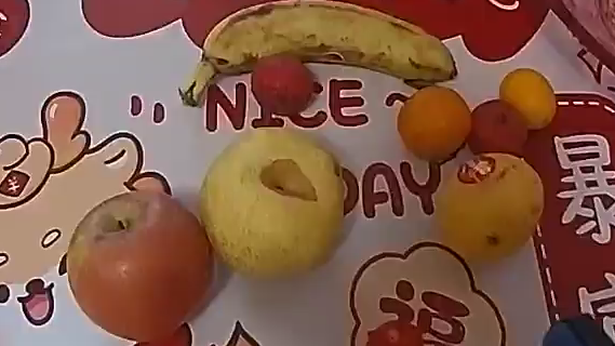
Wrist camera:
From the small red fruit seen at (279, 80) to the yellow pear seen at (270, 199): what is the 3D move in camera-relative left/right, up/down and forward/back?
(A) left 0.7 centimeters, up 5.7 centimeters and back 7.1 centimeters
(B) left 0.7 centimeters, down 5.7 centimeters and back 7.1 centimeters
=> (B) left 0.7 centimeters, down 5.7 centimeters and back 7.1 centimeters
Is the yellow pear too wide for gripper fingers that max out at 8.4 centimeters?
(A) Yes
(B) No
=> (B) No
